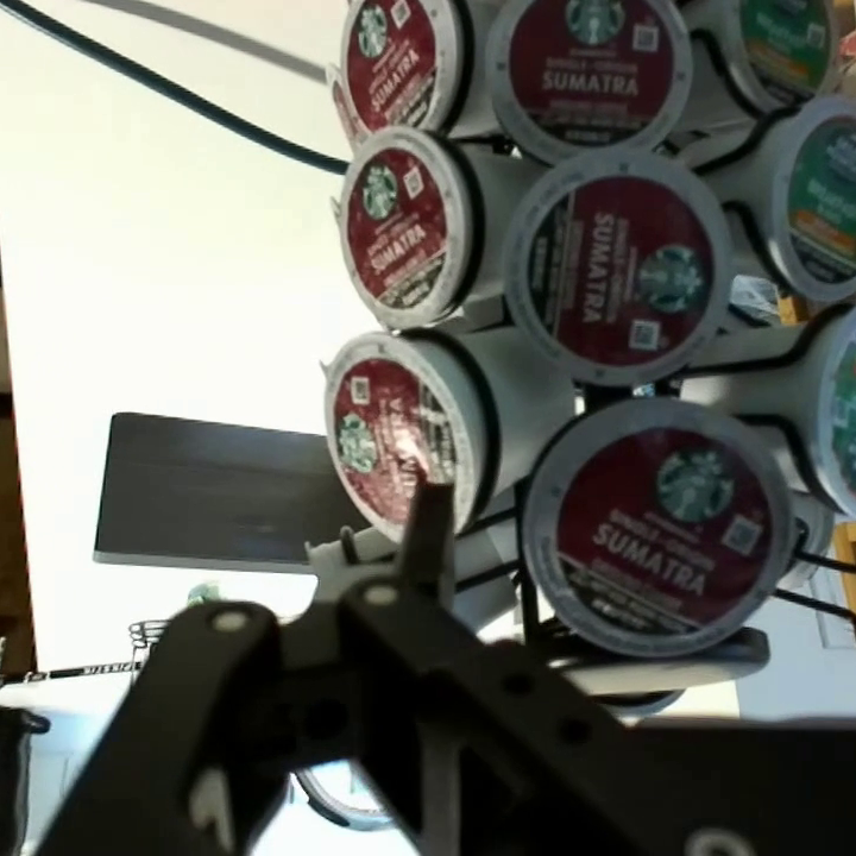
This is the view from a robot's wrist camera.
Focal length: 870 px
the maroon Sumatra pod est. width (centimeters): 4.9
